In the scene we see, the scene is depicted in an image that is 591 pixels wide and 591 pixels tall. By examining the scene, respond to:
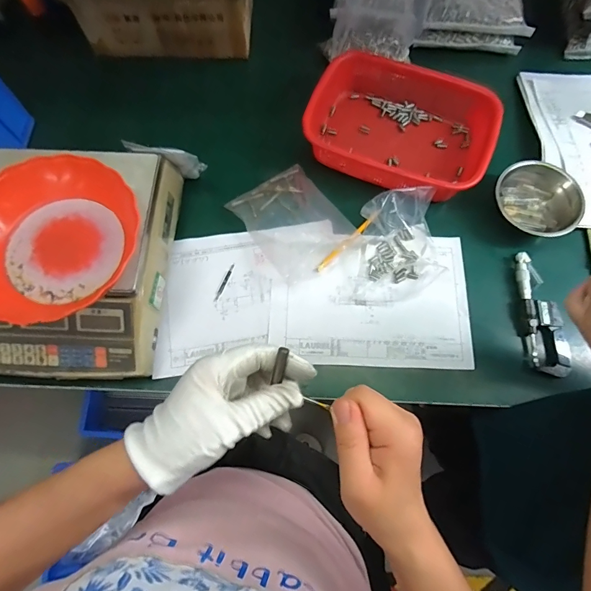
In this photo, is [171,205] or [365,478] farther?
[171,205]

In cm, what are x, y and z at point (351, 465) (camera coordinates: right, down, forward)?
(3.5, 10.7, 23.8)

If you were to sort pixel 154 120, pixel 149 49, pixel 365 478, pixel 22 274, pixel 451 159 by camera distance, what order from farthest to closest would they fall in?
pixel 154 120 → pixel 149 49 → pixel 451 159 → pixel 22 274 → pixel 365 478

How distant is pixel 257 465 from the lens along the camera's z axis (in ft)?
1.402

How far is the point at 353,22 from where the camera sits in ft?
2.070

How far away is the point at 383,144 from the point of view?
0.640 meters

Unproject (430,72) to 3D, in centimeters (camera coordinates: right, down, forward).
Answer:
(22.2, -36.7, 62.2)

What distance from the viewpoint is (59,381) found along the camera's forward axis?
1.676 feet

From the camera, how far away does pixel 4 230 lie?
46.5 centimetres

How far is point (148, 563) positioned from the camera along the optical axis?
0.232 m

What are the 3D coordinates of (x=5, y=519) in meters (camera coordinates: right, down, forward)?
(-0.194, 0.150, 0.253)

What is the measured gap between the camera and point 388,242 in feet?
1.921

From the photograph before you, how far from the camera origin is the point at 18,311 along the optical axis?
0.415 m

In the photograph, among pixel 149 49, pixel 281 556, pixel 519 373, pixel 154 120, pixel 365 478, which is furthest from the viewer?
pixel 154 120

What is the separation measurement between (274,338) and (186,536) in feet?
0.975

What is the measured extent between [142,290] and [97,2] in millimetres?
471

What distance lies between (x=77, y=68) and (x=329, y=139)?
559 mm

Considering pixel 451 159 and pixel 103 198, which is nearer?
pixel 103 198

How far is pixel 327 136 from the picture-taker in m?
0.646

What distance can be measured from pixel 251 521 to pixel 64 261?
371mm

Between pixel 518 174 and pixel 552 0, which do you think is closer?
pixel 518 174

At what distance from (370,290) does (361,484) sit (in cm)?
36.8

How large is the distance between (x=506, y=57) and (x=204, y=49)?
1.789 feet
